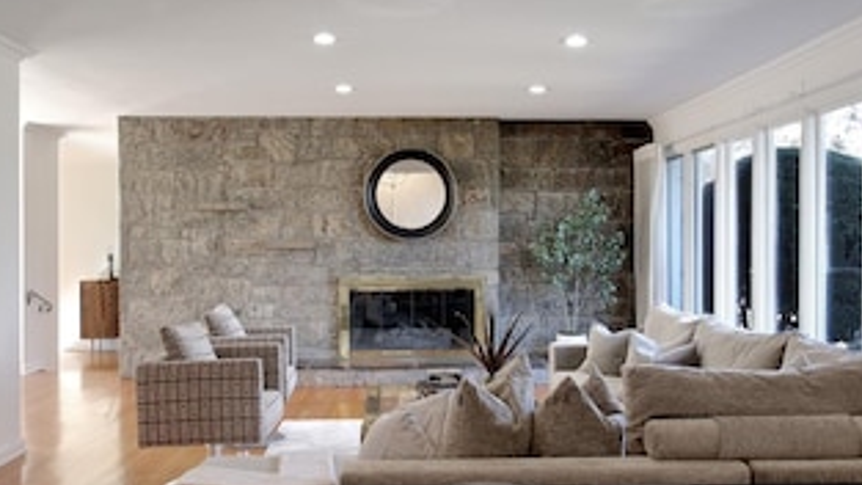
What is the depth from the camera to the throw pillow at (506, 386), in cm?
301.2
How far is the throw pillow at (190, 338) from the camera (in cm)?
496.1
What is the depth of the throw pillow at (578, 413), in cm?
283.0
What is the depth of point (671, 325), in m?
5.852
